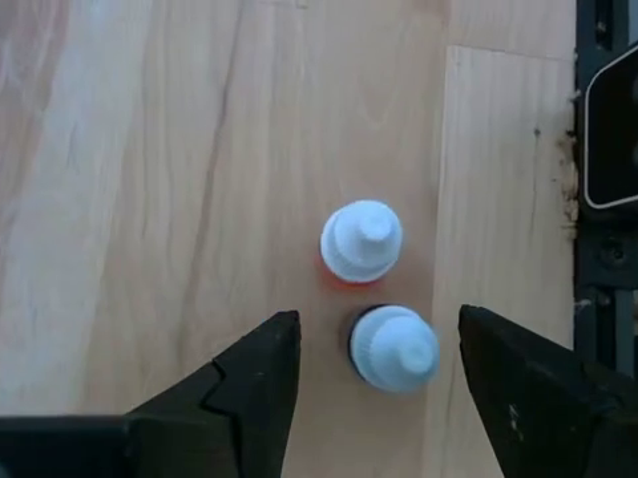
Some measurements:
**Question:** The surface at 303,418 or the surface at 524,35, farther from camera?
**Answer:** The surface at 524,35.

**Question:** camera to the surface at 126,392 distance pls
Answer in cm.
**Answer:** 11.6 cm.

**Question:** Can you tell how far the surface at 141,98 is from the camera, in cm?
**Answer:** 12.9 cm.

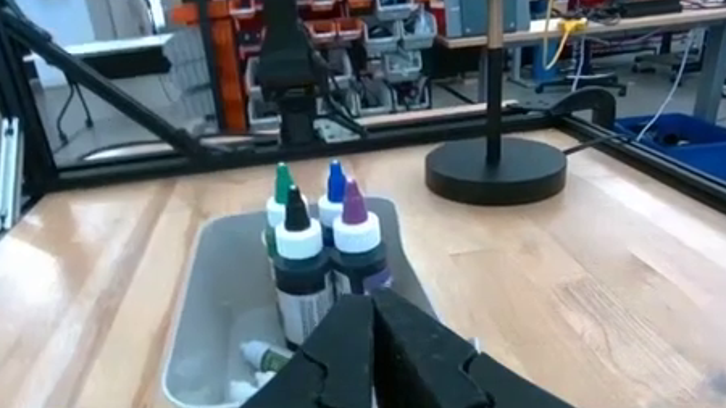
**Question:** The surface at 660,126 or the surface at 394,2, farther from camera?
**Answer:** The surface at 660,126.

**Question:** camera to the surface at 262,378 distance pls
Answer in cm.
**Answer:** 32.3 cm.

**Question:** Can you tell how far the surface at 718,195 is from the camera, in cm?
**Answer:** 50.6 cm.

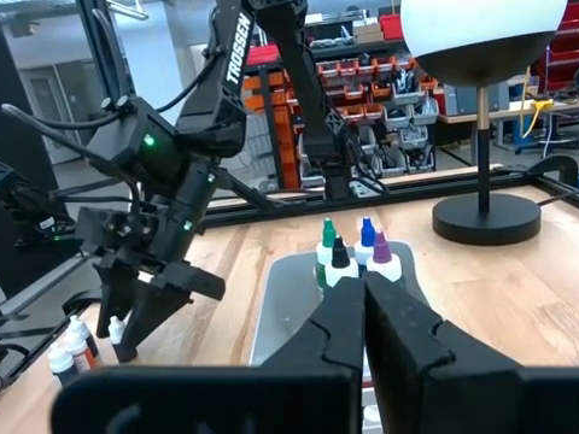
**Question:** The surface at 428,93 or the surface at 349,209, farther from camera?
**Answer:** The surface at 428,93.

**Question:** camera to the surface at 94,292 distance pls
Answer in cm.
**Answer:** 57.1 cm.

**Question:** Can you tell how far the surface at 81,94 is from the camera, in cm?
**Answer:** 457.3 cm.

